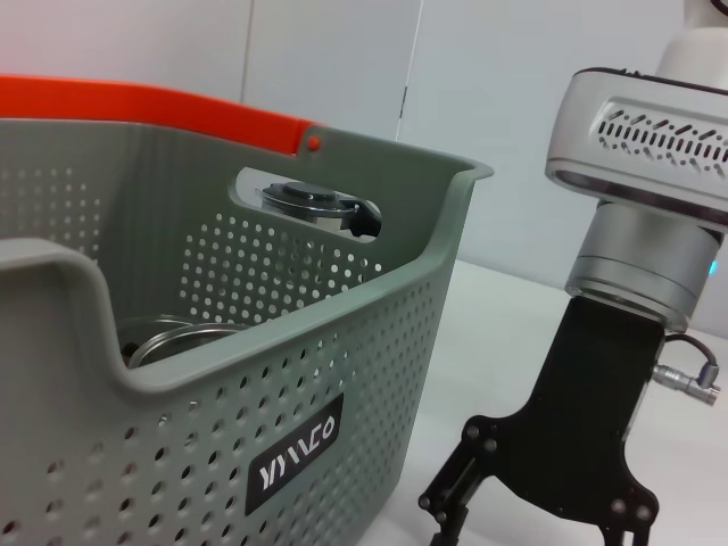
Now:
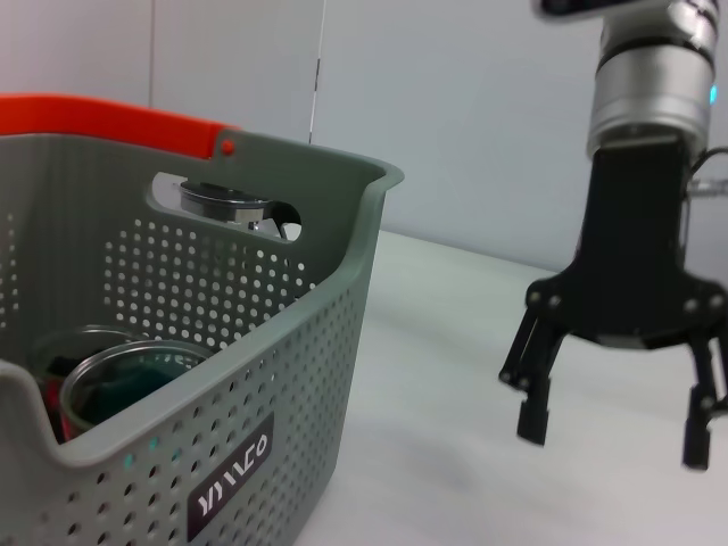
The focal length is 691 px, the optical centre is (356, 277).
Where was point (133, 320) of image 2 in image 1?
[206, 315]
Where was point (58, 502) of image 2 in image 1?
[116, 436]
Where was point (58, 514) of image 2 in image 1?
[114, 449]
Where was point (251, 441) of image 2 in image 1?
[319, 420]
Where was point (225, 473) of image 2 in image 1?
[289, 448]
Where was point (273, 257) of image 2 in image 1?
[350, 257]
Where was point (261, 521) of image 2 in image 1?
[321, 513]
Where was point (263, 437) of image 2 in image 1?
[330, 419]
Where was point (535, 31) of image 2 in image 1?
[632, 61]
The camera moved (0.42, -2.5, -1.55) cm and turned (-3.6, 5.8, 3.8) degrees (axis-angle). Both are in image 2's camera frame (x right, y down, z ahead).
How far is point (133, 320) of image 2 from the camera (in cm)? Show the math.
In image 1: (206, 315)
Lens distortion: small
Without the rotation = (206, 315) rotated by (3.6, -5.8, -3.8) degrees = (133, 284)
Parallax in y = 284 - 320 = -36 px
Pixels from centre = 284 - 277 = 7 px
Depth = (focal length * move down - pixels from centre * move ahead) / parallax = (691 * (-2.5) - 7 * (-1.55)) / (-36) = (-1727.5 - (-10.85)) / (-36) = -1716.65 / (-36) = 47.7 cm
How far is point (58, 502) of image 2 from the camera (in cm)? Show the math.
In image 1: (116, 436)
Lens distortion: small
Without the rotation = (116, 436) rotated by (3.6, -5.8, -3.8) degrees = (49, 415)
Parallax in y = 415 - 502 = -87 px
Pixels from centre = 415 - 277 = 138 px
Depth = (focal length * move down - pixels from centre * move ahead) / parallax = (691 * (-2.5) - 138 * (-1.55)) / (-87) = (-1727.5 - (-213.9)) / (-87) = -1513.6 / (-87) = 17.4 cm
